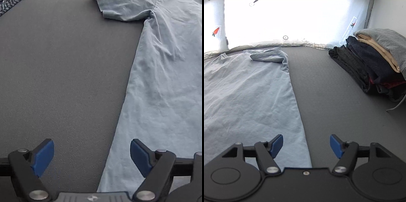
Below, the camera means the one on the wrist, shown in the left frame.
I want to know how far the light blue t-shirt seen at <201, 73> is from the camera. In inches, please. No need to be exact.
13 in
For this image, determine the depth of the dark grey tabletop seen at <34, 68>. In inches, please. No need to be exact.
12 in
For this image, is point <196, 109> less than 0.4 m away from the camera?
yes
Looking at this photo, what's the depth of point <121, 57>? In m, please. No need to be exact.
0.33 m
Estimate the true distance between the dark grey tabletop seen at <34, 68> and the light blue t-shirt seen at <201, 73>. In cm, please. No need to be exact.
32 cm
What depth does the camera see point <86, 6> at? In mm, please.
402 mm
